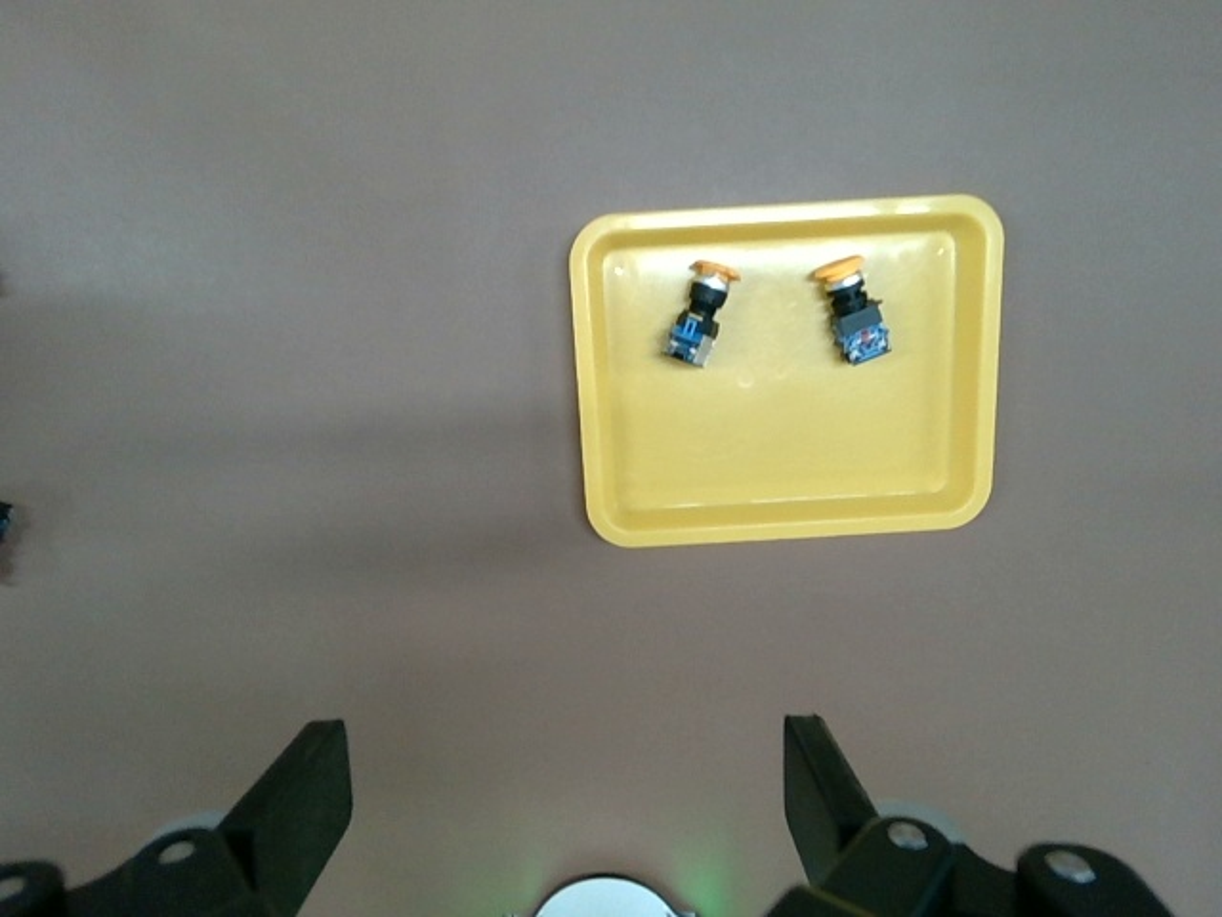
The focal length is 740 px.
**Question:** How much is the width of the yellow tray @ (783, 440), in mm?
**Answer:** Around 330 mm, I'd say.

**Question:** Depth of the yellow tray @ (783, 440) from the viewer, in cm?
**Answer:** About 61.8 cm from the camera.

